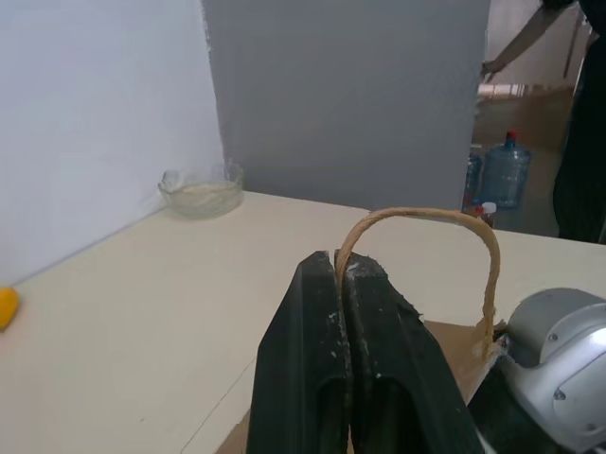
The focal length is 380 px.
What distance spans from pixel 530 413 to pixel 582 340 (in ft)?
0.148

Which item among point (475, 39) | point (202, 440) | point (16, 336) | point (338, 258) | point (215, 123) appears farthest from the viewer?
point (215, 123)

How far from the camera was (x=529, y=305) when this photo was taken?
218mm

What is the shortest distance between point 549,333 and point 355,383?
180mm

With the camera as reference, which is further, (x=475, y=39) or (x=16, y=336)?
(x=475, y=39)

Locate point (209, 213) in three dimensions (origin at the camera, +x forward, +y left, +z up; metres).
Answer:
(0.744, 0.190, 0.026)

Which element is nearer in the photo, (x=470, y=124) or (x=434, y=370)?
(x=434, y=370)

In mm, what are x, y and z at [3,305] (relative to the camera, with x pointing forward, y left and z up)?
(475, 387, -102)

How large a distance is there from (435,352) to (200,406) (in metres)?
0.345

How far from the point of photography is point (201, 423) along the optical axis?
33.5cm

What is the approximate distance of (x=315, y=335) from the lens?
0.206ft

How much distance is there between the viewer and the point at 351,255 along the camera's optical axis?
0.085 meters

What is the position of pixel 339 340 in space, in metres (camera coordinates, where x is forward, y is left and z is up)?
(0.062, -0.005, -0.019)

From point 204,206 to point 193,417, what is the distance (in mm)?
464

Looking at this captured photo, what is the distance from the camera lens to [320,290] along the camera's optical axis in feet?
0.242

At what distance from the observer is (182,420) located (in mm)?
339

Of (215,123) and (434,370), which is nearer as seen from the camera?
(434,370)

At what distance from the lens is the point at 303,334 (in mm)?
63

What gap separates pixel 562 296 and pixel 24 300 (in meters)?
0.636

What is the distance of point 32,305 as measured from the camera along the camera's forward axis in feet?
1.697

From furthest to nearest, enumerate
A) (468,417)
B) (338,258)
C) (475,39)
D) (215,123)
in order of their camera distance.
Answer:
(215,123) > (475,39) > (338,258) > (468,417)

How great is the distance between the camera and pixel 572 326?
192 mm
